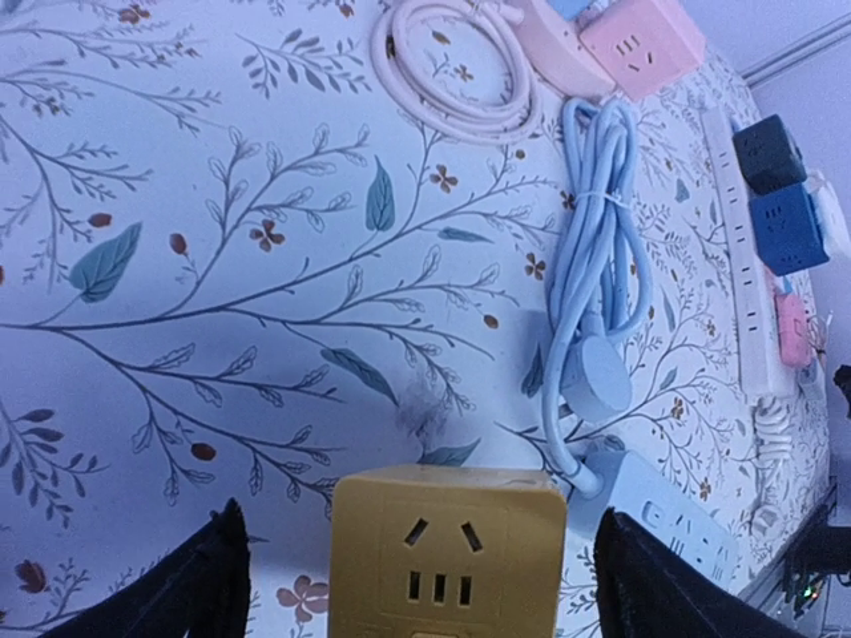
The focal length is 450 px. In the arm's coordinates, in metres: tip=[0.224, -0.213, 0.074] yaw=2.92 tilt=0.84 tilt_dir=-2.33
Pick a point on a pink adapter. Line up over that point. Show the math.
Pink adapter: at (648, 43)
Where the gripper would land: (423, 542)
Offset right in the image ~ 0.155 m
Offset up in the image ~ 0.239 m
Image right, in the arm's axes = (cos(yaw), sin(yaw)) = (cos(2.92), sin(2.92)) = (-0.976, 0.220)
Image up, in the arm's axes = (-sin(yaw), cos(yaw)) = (-0.220, -0.976)
Move = offset right * image right + offset up * image up = 0.155 * (-0.976, 0.220) + 0.239 * (-0.220, -0.976) = (-0.204, -0.199) m
Target = tip + move = (0.224, -0.213) + (-0.204, -0.199) = (0.020, -0.412) m
Length of the move = sqrt((-0.204)**2 + (-0.199)**2) = 0.285 m
Lined up before the move (within 0.02 m)? 0.285 >= 0.02, so no
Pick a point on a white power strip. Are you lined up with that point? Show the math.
White power strip: at (763, 375)
Where the gripper would land: (423, 542)
Offset right in the image ~ 0.341 m
Offset up in the image ~ 0.048 m
Image right, in the arm's axes = (cos(yaw), sin(yaw)) = (cos(2.92), sin(2.92)) = (-0.976, 0.220)
Image up, in the arm's axes = (-sin(yaw), cos(yaw)) = (-0.220, -0.976)
Move = offset right * image right + offset up * image up = 0.341 * (-0.976, 0.220) + 0.048 * (-0.220, -0.976) = (-0.343, 0.028) m
Target = tip + move = (0.224, -0.213) + (-0.343, 0.028) = (-0.119, -0.185) m
Length of the move = sqrt((-0.343)**2 + 0.028**2) = 0.344 m
Lined up (within 0.02 m)? 0.344 >= 0.02, so no
